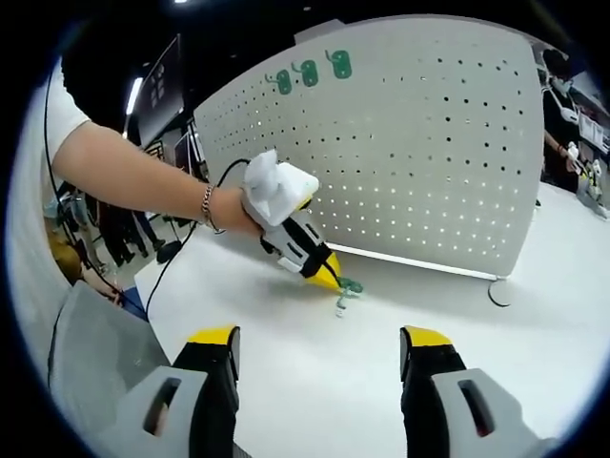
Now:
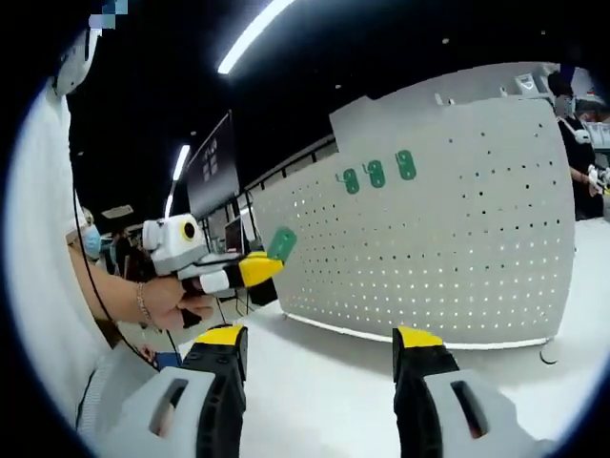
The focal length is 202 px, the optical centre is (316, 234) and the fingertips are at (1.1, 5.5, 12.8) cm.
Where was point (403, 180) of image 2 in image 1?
[337, 79]
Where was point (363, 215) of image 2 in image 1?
[296, 114]
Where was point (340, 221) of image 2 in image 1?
[274, 122]
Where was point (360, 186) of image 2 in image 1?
[293, 86]
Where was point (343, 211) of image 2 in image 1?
[276, 112]
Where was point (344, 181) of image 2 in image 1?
[276, 82]
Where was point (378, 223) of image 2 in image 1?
[311, 122]
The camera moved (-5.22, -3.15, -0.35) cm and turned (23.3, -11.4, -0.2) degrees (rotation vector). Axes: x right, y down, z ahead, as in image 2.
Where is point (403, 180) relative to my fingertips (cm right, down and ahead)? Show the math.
Match in image 1: (337, 79)
Lens distortion: too large to triangulate
Depth ≈ 27.7 cm
Right of the camera ≈ 13.1 cm
Down from the camera ≈ -8.1 cm
From the fingertips = (right, down, depth) - fingertips = (13.1, -8.1, 27.7) - (1.1, 5.5, 12.8) = (12.0, -13.6, 14.9) cm
Between the fingers? no
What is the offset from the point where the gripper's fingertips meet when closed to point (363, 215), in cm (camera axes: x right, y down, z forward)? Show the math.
Match in image 1: (296, 114)
Lens distortion: too large to triangulate
Depth ≈ 34.0 cm
Right of the camera = (x - centre x) × depth / focal length = (363 - 316) × 34.0 / 202 = 7.9 cm
Down from the camera = (y - centre y) × depth / focal length = (215 - 234) × 34.0 / 202 = -3.2 cm
From the fingertips = (right, down, depth) - fingertips = (7.9, -3.2, 34.0) - (1.1, 5.5, 12.8) = (6.8, -8.7, 21.2) cm
Between the fingers? no
